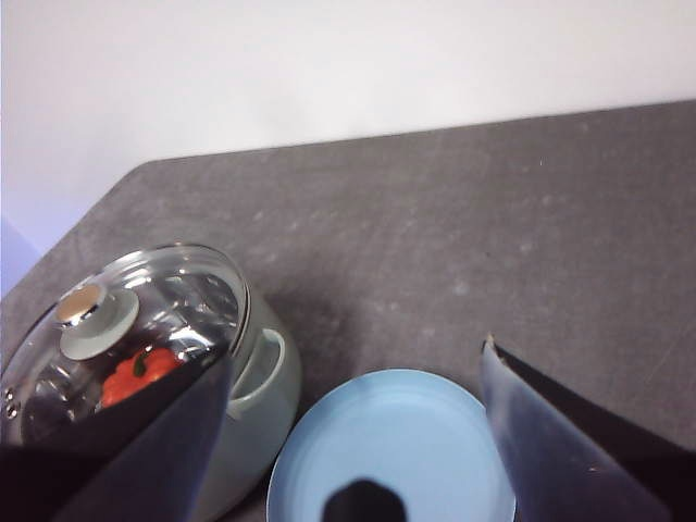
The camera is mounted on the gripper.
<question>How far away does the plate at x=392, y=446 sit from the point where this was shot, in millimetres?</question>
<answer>around 429 millimetres</answer>
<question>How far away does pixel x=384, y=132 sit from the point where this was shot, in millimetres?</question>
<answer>around 834 millimetres</answer>
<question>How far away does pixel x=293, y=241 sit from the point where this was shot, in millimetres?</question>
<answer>around 691 millimetres</answer>
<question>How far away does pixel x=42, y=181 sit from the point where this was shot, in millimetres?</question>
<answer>around 1226 millimetres</answer>
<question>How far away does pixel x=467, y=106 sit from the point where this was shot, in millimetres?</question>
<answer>around 754 millimetres</answer>
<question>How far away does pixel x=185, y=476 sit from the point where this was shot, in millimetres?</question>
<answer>around 101 millimetres</answer>
